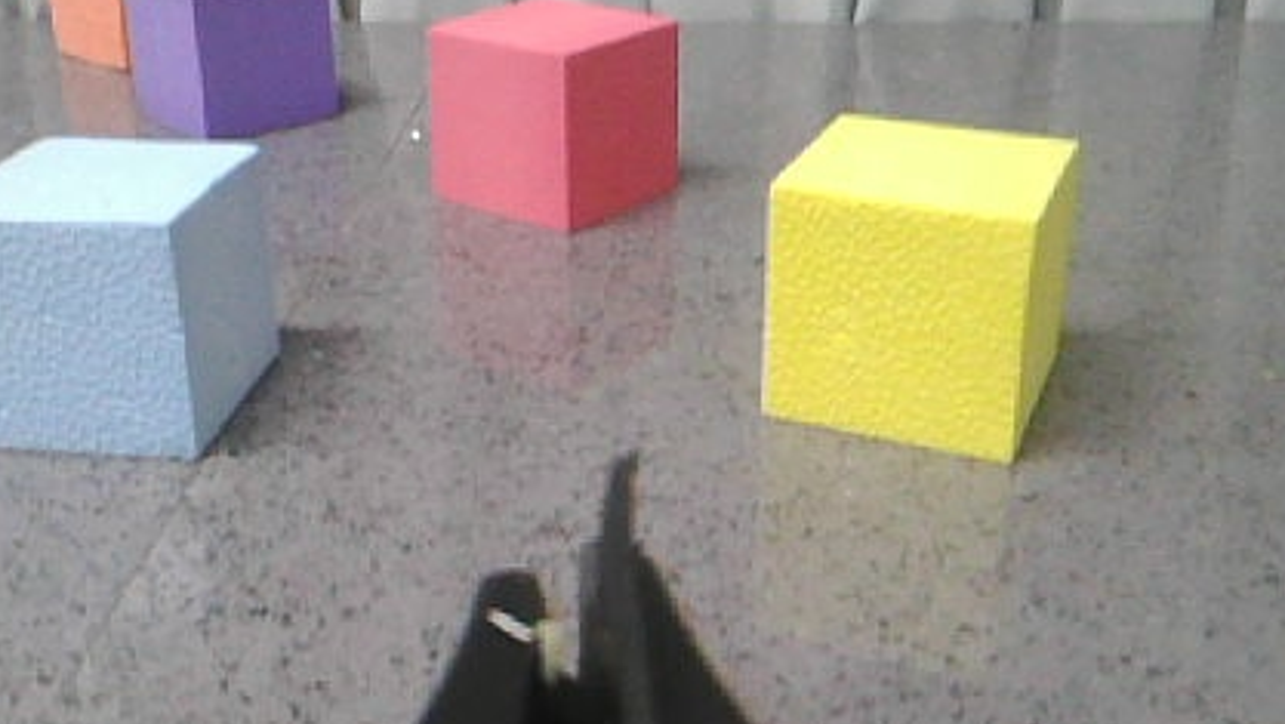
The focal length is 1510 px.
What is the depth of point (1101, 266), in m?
0.453
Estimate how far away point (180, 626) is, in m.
0.294
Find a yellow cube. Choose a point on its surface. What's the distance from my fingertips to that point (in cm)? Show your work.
Where the fingertips would meet: at (583, 682), depth ≈ 11.7 cm
Yellow cube: at (919, 238), depth ≈ 33.5 cm
Forward = object depth - fingertip depth = 33.5 - 11.7 = 21.8 cm
Right of the fingertips ≈ 8.0 cm
Down from the fingertips ≈ -3.8 cm
Total distance = sqrt(forward^2 + right^2 + down^2) = sqrt(21.8^2 + 8.0^2 + (-3.8)^2) = 23.5 cm
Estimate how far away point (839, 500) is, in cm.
33.2
